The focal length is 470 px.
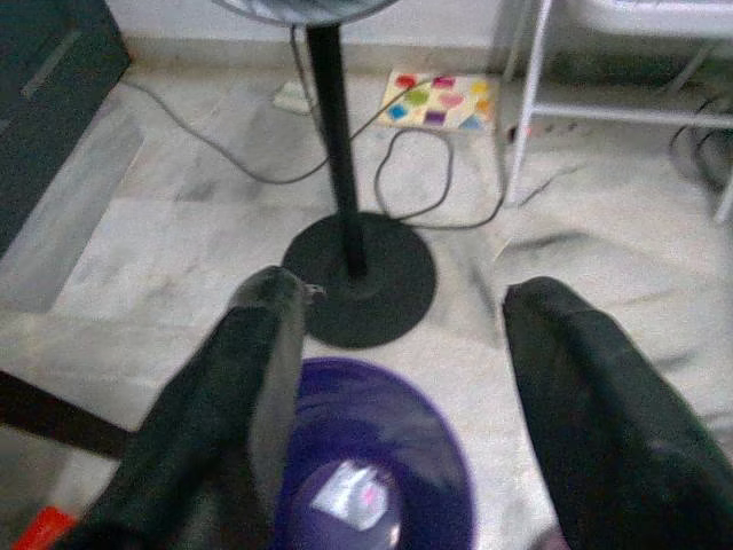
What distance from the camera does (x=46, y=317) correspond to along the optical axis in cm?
85.0

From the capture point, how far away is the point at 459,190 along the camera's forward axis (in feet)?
3.108

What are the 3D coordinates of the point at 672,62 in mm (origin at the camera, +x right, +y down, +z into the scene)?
(681, -463, 1027)

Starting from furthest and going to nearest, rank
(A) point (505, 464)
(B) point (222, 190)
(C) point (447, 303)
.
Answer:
(B) point (222, 190)
(C) point (447, 303)
(A) point (505, 464)

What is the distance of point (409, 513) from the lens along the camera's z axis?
618 millimetres

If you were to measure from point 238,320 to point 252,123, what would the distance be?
1.105 meters

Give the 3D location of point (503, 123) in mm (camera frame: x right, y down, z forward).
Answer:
(305, -330, 1035)

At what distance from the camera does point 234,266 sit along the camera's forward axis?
88.7 cm

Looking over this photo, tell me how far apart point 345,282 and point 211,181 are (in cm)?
40.1

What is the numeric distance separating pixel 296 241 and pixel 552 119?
0.638 metres

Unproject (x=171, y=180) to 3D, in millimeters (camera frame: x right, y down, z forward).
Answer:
(-428, -195, 1004)

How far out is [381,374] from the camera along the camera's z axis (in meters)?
0.464

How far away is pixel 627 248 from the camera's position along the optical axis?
2.825ft

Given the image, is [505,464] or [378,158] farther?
[378,158]

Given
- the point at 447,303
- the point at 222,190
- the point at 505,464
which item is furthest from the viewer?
the point at 222,190

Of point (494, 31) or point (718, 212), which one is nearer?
point (718, 212)

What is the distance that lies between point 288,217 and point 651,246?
0.700m

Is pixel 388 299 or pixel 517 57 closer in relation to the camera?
pixel 388 299

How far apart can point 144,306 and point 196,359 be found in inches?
34.70

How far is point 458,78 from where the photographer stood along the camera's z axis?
1.117 m

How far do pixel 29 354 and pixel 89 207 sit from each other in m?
0.321

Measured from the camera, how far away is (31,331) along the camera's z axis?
838 mm

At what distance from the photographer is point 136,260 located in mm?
904
